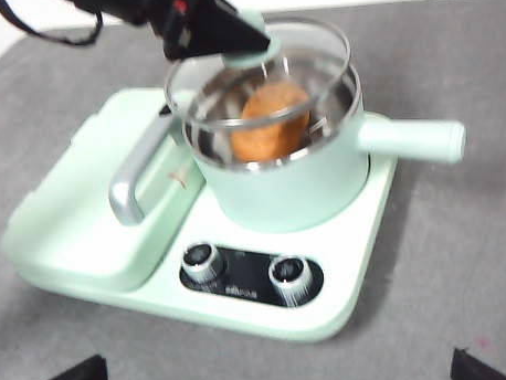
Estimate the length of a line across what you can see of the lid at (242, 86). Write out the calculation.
Actual size ≈ 15.6 cm
Edge pixels: (179, 117), (346, 37)
Apparent size = √((346 − 179)² + (117 − 37)²) = 185 px
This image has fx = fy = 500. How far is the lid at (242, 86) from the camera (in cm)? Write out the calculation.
Distance from the camera = focal length × actual size ÷ apparent size = 500 × 15.6 ÷ 185 = 42.2 cm
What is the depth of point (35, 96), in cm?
83.2
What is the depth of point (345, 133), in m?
0.392
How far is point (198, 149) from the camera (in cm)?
41.6
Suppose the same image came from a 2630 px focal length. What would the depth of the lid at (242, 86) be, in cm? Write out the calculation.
Distance from the camera = focal length × actual size ÷ apparent size = 2630 × 15.6 ÷ 185 = 221.8 cm
